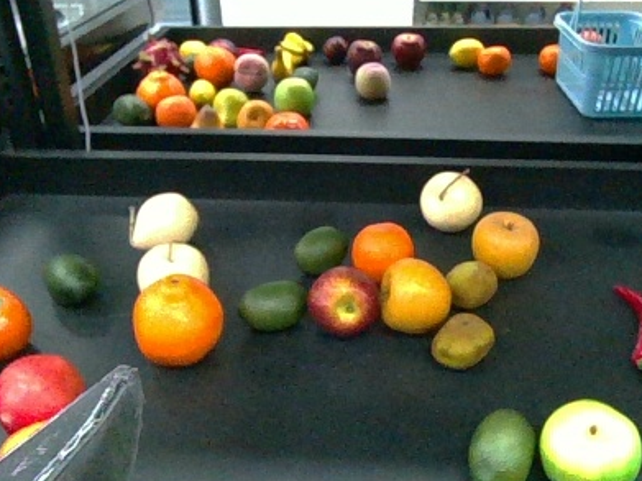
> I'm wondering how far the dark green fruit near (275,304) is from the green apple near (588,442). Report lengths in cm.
Around 36.4 cm.
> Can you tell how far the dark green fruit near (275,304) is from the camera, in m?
Around 0.750 m.
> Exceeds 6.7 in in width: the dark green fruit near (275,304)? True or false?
False.
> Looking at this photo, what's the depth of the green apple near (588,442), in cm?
Around 55.1 cm.
